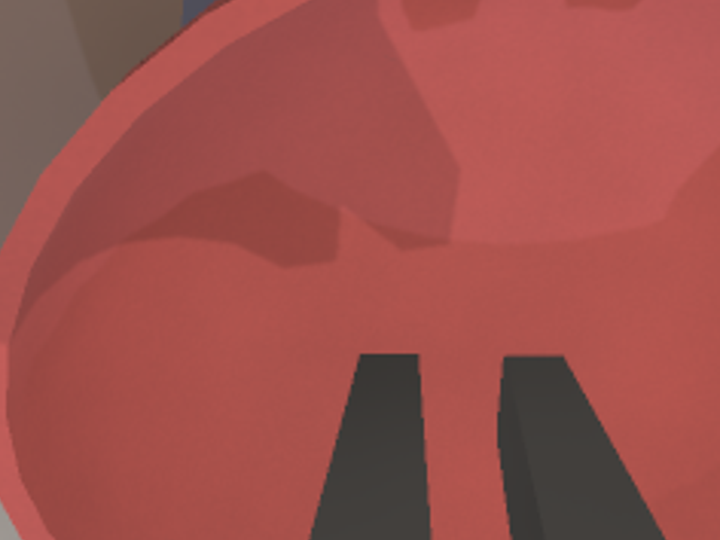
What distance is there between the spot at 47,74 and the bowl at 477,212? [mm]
54 mm
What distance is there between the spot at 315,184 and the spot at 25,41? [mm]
36 mm
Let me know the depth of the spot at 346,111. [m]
0.116 m
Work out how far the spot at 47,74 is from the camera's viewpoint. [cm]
11.2 cm
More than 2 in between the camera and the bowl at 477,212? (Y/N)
Y
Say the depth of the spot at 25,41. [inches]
4.3 in
